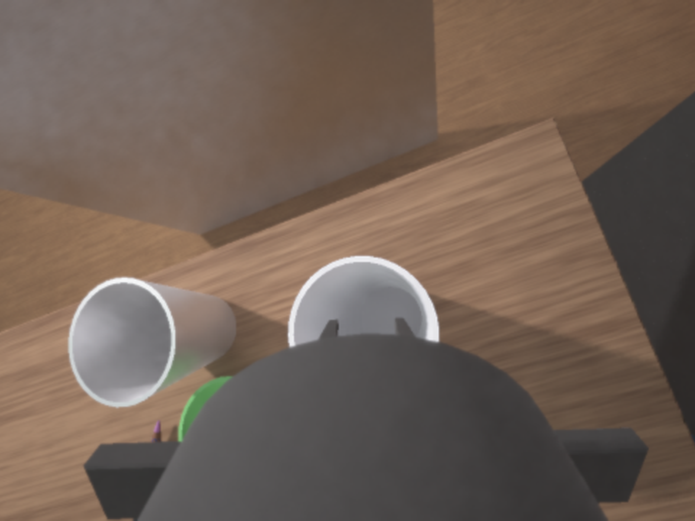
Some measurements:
What is the fingertip distance to the cup near x=139, y=339?
Options: 259 mm | 939 mm | 136 mm | 493 mm
259 mm

wrist camera vertical offset from the tool axis to the spot at pixel x=58, y=507
Options: up: 286 mm | down: 286 mm
down: 286 mm

my fingertips and the cup near x=361, y=303, less than 72 mm apart?
Options: No | Yes
No

Check whether the spot at pixel x=58, y=507 lies right of the TCP.
Options: Yes | No
No

Is the spot at pixel x=595, y=395 on the gripper's right or left side?
Options: left | right
right

How far does the arm still need to advance before the fingertips are even with the spot at pixel x=102, y=417?
Options: 157 mm | 312 mm
157 mm

State whether the spot at pixel x=102, y=417 appears left or right of the gripper.
Options: right | left
left

